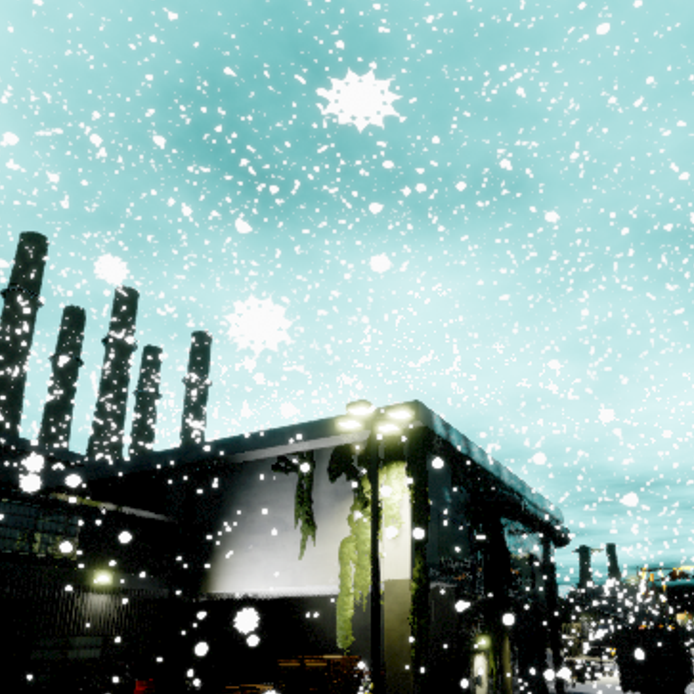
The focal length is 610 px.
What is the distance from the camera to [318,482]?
72.3ft

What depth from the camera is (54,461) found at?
42614 millimetres

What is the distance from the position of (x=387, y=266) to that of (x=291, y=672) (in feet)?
54.8

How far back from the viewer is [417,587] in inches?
719

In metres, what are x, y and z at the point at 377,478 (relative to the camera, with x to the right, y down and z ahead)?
(0.99, 4.14, 18.14)

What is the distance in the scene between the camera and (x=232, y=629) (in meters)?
25.5

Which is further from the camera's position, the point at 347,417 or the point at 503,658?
the point at 503,658

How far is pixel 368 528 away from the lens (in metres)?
20.0

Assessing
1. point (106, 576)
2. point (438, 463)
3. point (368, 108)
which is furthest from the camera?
point (106, 576)

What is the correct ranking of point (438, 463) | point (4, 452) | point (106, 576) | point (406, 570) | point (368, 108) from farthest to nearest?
point (4, 452), point (106, 576), point (406, 570), point (438, 463), point (368, 108)

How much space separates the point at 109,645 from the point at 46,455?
2483 cm

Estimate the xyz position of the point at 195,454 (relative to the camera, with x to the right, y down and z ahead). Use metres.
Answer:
(-5.88, 4.48, 24.40)

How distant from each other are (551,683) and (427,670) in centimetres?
1858

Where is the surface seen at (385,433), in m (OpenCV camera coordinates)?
(1.39, 3.13, 20.78)

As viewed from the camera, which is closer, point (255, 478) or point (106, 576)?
point (106, 576)

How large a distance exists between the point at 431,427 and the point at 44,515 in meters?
12.5

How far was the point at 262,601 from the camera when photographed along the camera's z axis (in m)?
25.9

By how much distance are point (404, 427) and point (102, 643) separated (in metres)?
12.2

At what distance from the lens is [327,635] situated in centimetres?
2361

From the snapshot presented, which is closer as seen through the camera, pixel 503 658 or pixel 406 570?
pixel 406 570

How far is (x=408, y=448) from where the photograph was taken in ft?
66.1

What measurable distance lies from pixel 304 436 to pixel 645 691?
657 inches

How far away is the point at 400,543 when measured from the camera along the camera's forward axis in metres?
18.8
